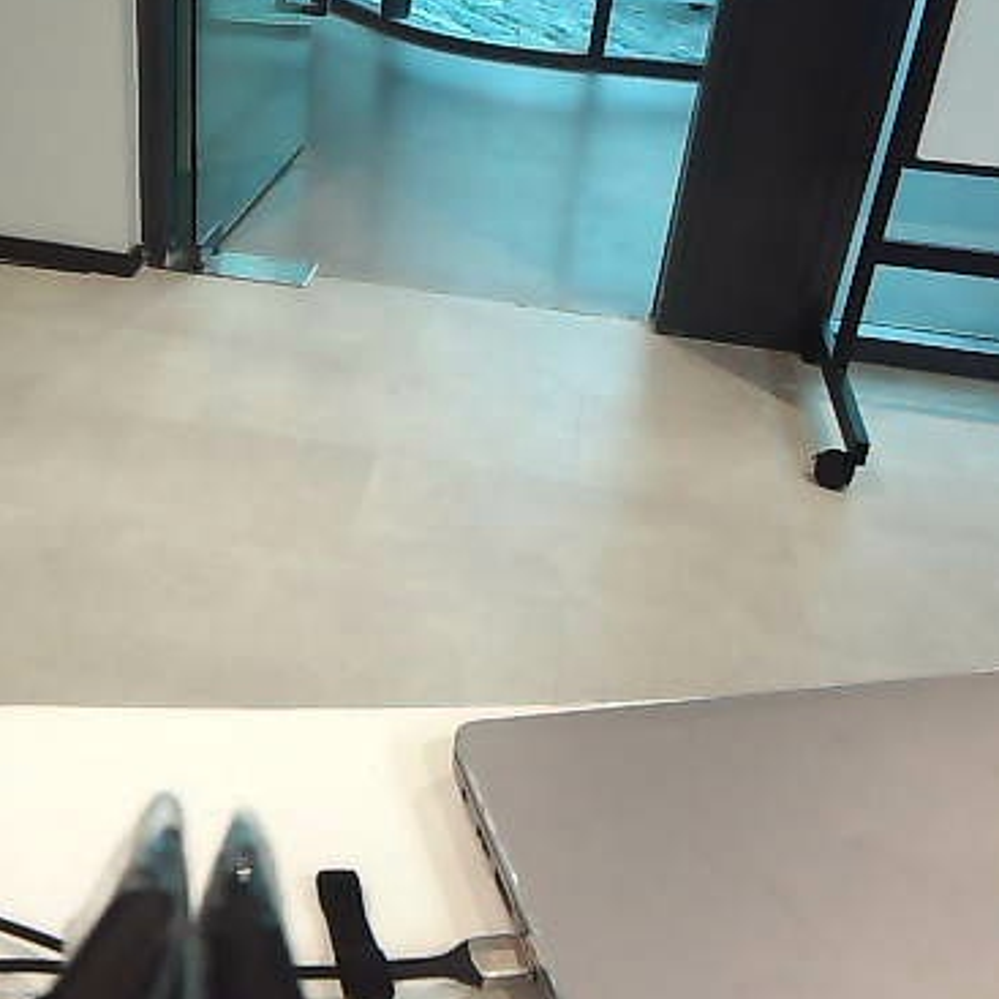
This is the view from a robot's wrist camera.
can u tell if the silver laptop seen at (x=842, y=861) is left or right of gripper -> right
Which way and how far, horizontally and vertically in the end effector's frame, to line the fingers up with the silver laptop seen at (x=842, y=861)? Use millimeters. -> right 168; down 236
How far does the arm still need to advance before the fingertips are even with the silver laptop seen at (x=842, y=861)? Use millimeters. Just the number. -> 199
